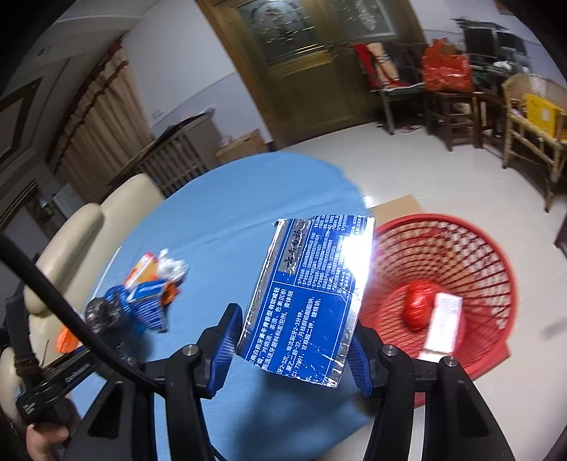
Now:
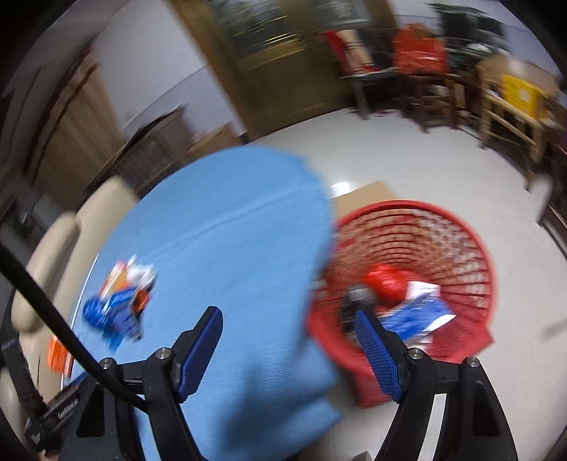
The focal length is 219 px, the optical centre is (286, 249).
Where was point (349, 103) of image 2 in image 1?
[377, 117]
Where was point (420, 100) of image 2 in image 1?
[445, 117]
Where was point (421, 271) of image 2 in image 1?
[448, 284]
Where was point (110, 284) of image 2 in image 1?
[137, 274]
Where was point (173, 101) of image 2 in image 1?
[202, 104]
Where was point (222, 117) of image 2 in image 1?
[250, 123]
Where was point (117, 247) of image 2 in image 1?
[142, 241]
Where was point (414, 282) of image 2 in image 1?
[441, 294]
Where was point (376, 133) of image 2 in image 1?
[402, 148]
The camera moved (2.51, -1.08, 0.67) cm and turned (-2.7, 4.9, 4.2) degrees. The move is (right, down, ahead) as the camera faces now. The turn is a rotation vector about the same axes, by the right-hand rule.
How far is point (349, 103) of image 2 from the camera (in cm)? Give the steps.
In image 1: (377, 117)
Lens distortion: too large to triangulate
Depth ~ 210.0 cm
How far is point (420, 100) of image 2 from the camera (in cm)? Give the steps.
In image 1: (445, 117)
Lens distortion: too large to triangulate
Depth ~ 111.2 cm
